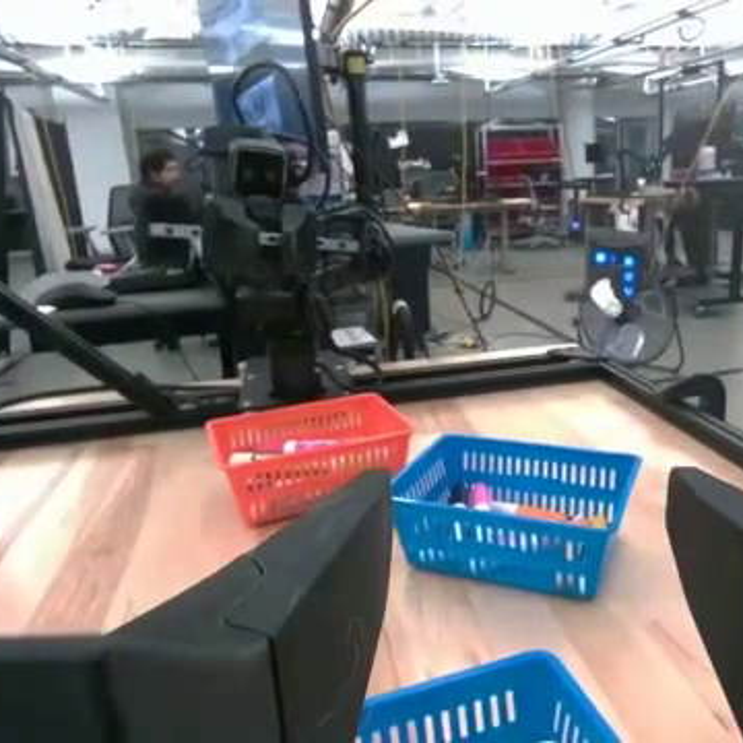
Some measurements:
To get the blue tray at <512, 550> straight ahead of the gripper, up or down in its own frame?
Down.

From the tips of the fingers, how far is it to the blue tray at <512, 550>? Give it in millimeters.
Approx. 308 millimetres.

